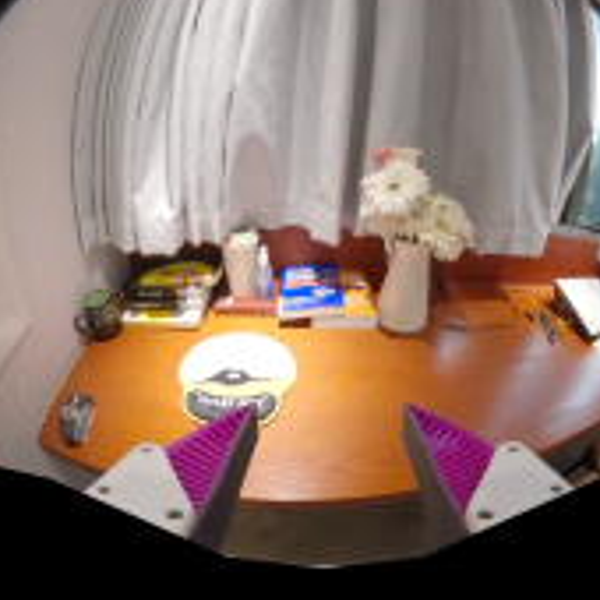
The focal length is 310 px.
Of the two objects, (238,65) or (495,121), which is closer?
(238,65)

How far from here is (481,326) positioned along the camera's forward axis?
0.699 m

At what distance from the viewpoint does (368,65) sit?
0.511 metres

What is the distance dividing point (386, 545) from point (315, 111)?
4.570 feet

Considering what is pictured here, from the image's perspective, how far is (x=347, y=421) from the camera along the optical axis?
0.489m

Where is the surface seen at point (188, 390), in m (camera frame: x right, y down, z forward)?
(-0.211, 0.169, 0.538)

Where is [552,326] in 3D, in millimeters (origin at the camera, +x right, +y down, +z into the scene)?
(727, 86, 671)

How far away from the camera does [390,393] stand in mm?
538

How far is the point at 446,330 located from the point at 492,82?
2.065 feet

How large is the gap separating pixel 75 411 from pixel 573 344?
3.918 feet

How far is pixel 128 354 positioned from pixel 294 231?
0.520m

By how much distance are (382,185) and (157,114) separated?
0.471 metres

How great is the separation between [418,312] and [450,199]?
263mm

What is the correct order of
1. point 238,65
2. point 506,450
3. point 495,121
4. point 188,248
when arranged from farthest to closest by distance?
point 188,248 > point 495,121 > point 238,65 > point 506,450

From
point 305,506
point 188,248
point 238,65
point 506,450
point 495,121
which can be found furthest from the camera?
point 188,248

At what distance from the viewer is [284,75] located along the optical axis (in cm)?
52.4

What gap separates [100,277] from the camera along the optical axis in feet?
2.289

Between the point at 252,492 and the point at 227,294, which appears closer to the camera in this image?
the point at 252,492

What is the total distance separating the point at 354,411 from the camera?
1.669ft

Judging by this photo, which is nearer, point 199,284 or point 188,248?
point 199,284

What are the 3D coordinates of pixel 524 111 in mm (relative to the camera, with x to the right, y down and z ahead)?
(539, -462, 490)

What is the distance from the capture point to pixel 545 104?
1.552 ft

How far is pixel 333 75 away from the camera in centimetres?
47.3
